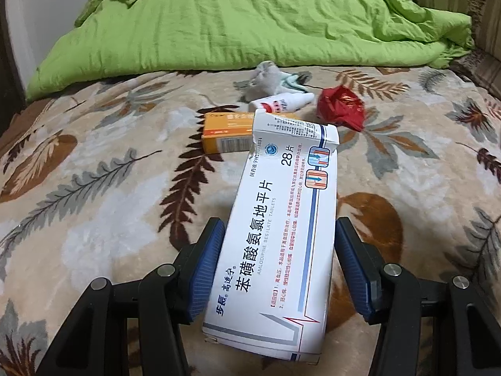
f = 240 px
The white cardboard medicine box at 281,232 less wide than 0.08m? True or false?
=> True
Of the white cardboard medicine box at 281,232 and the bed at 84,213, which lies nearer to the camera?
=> The white cardboard medicine box
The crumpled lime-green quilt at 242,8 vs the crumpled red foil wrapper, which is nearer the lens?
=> The crumpled red foil wrapper
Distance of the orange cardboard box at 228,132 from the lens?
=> About 0.242m
